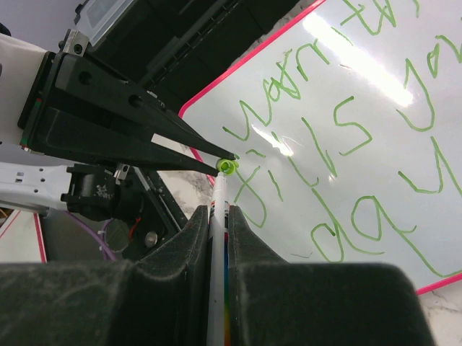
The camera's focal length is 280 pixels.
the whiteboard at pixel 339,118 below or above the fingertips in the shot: above
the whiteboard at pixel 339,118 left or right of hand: right
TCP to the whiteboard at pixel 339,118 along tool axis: 14 cm
